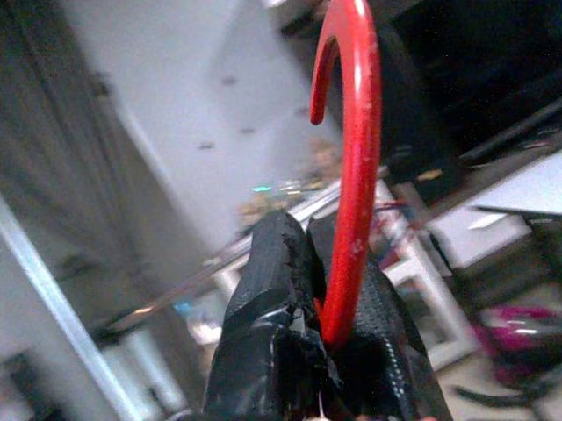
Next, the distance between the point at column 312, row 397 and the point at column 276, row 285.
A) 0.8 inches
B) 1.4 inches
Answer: A)
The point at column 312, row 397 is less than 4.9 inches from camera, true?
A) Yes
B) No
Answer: A)
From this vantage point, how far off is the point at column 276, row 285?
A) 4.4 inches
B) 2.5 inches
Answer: B)
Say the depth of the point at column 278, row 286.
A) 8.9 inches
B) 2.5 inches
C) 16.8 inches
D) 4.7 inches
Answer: B)
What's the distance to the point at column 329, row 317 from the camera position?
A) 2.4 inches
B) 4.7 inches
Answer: A)
